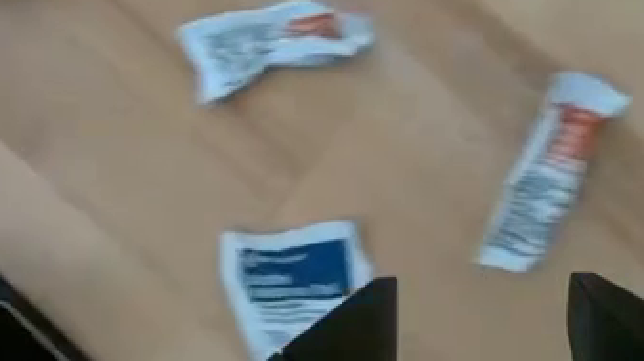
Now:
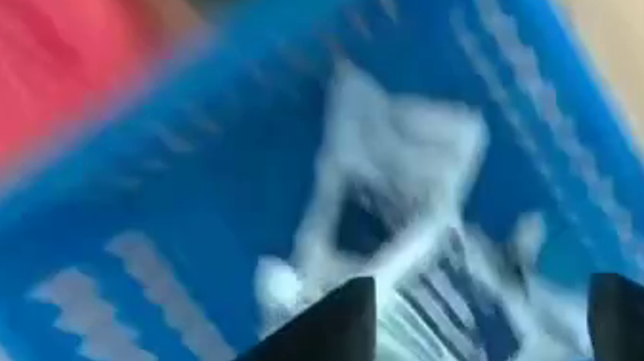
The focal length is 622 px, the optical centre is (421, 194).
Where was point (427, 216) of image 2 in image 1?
out of view
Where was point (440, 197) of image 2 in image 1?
out of view
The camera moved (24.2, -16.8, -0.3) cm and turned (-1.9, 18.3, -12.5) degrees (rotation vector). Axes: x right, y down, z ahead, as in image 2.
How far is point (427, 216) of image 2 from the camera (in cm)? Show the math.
In image 1: out of view, so can't triangulate
Depth ≈ 15.1 cm
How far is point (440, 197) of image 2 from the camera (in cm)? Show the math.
In image 1: out of view, so can't triangulate
Depth ≈ 15.0 cm
